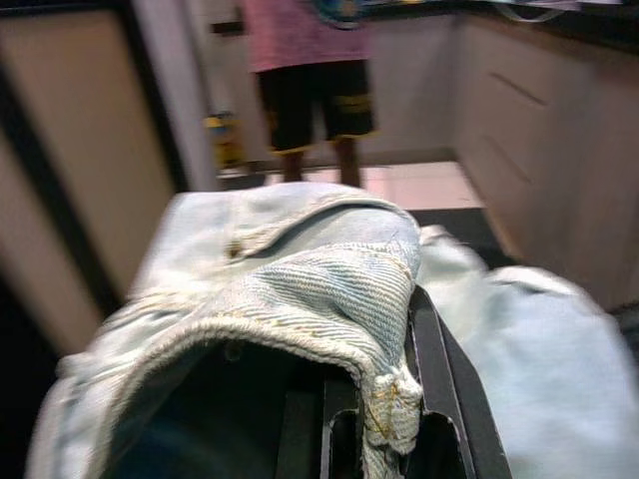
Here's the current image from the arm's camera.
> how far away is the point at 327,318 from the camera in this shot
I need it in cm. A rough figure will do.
7 cm.
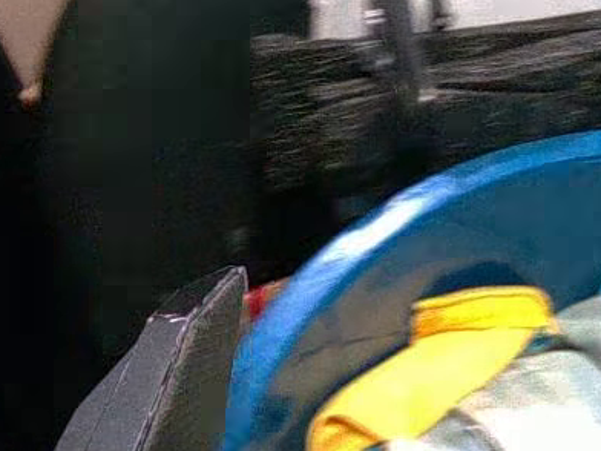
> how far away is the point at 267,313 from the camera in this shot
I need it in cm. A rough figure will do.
19 cm.
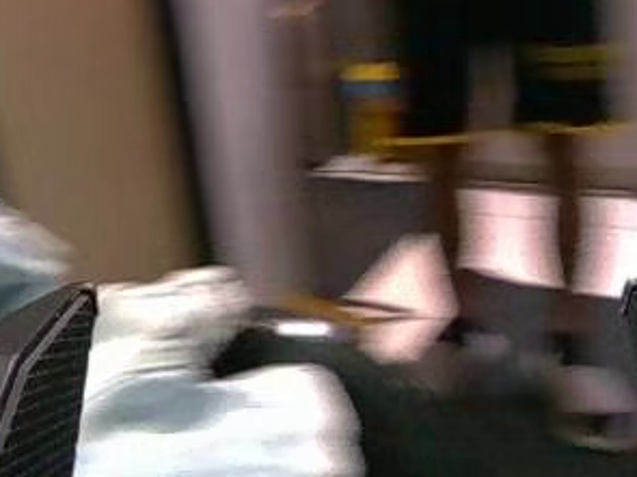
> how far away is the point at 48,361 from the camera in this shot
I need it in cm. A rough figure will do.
9 cm.
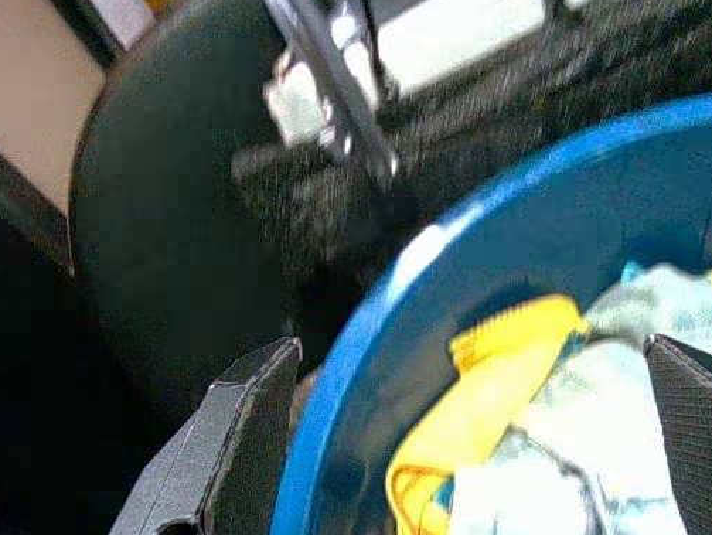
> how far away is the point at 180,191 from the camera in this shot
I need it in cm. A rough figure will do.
27 cm.
